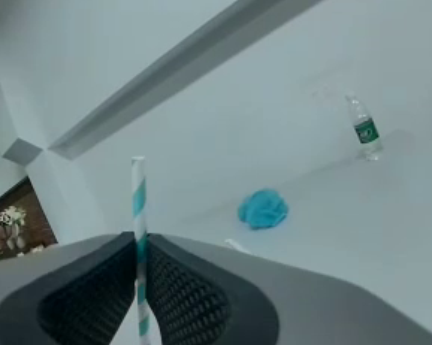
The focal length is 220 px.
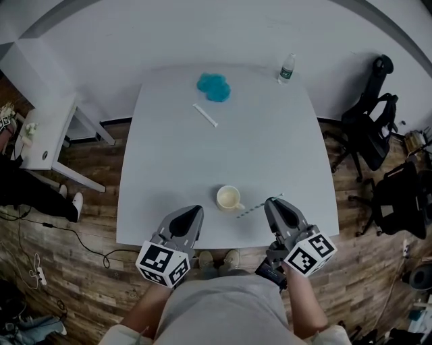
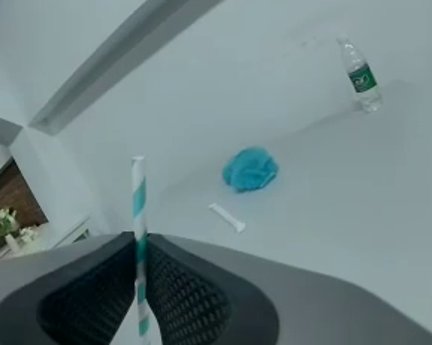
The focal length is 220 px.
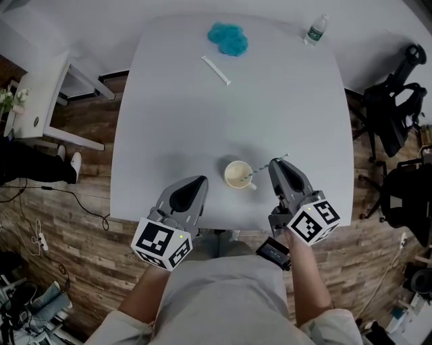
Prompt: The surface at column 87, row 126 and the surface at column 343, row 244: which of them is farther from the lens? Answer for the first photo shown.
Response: The surface at column 87, row 126

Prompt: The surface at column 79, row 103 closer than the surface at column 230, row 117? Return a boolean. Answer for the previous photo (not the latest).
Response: False

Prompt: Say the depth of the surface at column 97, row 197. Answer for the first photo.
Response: Approx. 148.4 centimetres

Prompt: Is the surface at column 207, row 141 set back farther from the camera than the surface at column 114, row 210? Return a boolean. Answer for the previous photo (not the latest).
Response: False

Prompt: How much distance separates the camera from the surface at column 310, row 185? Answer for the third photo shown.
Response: Approx. 51.4 centimetres

